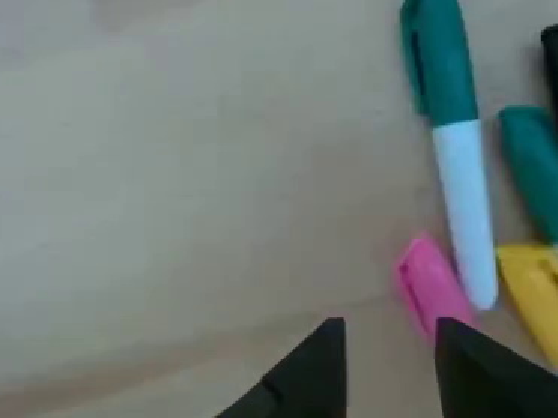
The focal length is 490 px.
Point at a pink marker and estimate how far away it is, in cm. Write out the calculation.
Location: (424, 284)
Endpoints: (404, 299), (456, 275)
Apparent span = sqrt((456 - 404)^2 + (299 - 275)^2) = 57 px
Physical span: about 1.7 cm
Distance from the camera = focal length * physical span / apparent span = 490 * 1.7 / 57 = 14.6 cm
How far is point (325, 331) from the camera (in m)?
0.10
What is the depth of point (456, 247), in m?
0.14
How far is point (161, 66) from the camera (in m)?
0.14
